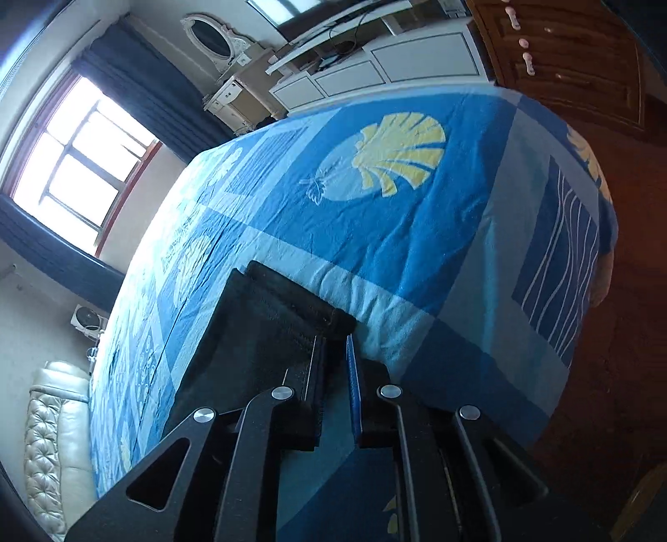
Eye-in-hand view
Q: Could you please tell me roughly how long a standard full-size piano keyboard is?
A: A standard 88-key piano keyboard is roughly 1.2 metres long.
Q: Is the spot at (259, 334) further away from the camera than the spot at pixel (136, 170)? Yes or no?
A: No.
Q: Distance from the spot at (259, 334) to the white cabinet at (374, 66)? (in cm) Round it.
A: ~130 centimetres.
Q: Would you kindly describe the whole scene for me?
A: This is a tilted view of a bedroom, with a black gripper reaching over a large bed with a patterned cover. A piece of folded fabric lies near the gripper's tips. Around the bed are a bright window with curtains, pale furniture, a wooden chest of drawers and a padded headboard.
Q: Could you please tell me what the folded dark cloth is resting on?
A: The folded dark cloth is resting on the bed.
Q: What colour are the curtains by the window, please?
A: Dark blue
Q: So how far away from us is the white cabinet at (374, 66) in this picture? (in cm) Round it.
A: ~90 centimetres.
